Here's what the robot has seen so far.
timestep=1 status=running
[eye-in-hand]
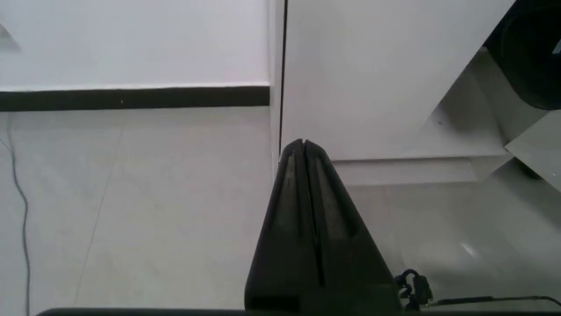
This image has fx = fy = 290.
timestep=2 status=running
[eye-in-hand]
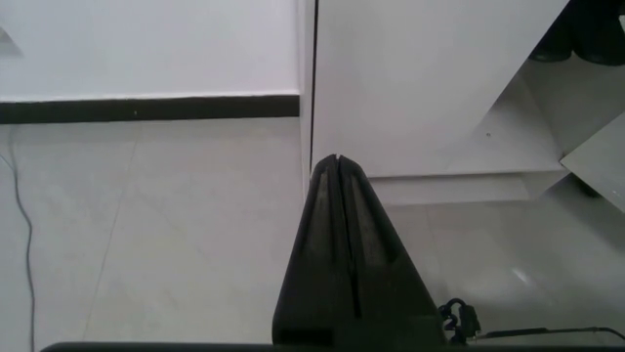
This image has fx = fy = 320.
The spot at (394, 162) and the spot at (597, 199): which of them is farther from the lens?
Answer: the spot at (597, 199)
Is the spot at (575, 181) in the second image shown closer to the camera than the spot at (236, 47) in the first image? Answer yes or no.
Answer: no
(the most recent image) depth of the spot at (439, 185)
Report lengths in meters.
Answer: 0.765 m
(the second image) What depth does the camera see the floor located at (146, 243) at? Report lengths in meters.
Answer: 0.700 m
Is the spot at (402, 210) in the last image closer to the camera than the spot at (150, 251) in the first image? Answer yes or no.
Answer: no
